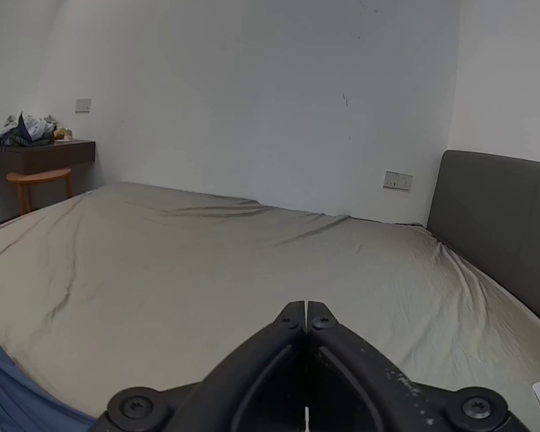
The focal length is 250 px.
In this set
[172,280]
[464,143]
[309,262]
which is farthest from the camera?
[464,143]

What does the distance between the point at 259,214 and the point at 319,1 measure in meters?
1.26

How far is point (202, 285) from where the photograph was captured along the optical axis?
0.63 metres

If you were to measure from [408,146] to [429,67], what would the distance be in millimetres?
522

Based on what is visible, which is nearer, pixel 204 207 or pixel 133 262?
pixel 133 262

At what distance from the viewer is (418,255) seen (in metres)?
0.93

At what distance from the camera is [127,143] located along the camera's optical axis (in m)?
1.41

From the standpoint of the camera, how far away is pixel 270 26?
111.3 cm

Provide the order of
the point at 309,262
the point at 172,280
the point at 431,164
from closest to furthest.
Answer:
the point at 172,280 < the point at 309,262 < the point at 431,164

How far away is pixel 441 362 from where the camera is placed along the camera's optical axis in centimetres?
38.6

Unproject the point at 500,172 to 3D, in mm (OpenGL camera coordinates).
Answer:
(933, 163, -689)

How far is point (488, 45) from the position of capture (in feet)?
2.32

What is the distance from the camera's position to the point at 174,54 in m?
1.21

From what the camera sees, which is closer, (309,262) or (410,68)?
(309,262)

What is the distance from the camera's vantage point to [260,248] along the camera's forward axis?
89.1cm

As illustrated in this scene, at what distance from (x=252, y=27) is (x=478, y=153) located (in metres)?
1.38

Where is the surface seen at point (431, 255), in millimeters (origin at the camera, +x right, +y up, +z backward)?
(709, -193, -930)

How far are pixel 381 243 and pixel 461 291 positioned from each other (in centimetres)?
43.3

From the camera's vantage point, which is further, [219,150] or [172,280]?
[219,150]

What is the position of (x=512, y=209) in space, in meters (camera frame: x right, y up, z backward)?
(0.901, 0.003, -0.617)

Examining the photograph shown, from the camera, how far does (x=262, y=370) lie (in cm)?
6.7

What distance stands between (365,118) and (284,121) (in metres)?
0.45

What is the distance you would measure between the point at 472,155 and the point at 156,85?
180.3 cm
